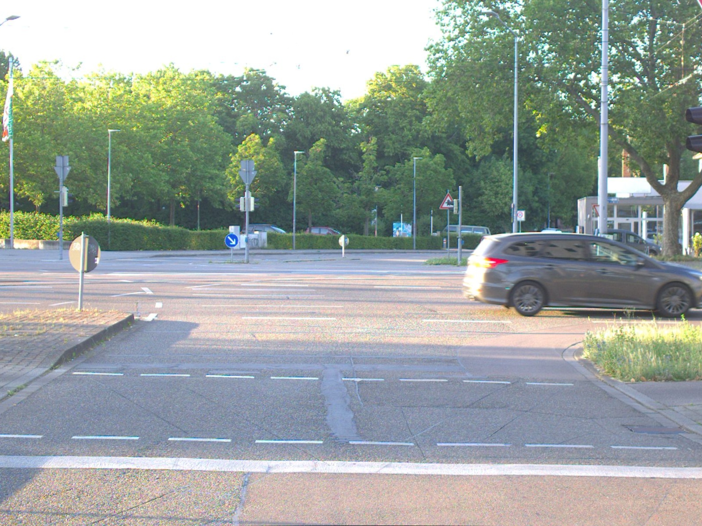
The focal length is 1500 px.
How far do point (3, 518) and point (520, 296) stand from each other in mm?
19083

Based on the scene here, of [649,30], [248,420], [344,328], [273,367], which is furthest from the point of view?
[649,30]

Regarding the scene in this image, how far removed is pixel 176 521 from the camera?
8.26 metres

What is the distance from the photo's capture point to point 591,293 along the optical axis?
26602 millimetres

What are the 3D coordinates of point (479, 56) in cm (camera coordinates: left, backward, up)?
(-563, -6595, 901)

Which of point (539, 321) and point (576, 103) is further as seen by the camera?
point (576, 103)

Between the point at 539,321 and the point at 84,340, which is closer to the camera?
the point at 84,340

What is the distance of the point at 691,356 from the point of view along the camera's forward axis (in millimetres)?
18580

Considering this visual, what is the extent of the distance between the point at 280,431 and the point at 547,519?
3.93 metres

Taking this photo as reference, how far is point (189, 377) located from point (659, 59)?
56104mm

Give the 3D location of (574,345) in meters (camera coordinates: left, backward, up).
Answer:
(-3.17, -21.28, -1.16)

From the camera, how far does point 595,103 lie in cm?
7012

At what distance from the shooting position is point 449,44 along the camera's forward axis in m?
69.7

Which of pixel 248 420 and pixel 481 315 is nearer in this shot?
pixel 248 420

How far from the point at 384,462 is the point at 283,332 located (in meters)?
12.1

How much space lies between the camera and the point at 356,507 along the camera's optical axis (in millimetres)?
8777

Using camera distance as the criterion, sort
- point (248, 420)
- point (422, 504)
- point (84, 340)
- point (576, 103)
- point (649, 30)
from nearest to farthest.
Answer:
point (422, 504), point (248, 420), point (84, 340), point (649, 30), point (576, 103)

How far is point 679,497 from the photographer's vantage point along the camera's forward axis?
365 inches

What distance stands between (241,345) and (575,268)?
861 cm

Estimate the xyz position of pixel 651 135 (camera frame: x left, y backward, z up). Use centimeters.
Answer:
(-1259, -6287, 529)

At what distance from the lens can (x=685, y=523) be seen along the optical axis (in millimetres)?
8428

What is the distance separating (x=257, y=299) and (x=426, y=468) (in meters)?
19.6

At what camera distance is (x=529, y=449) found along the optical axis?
11.4 m
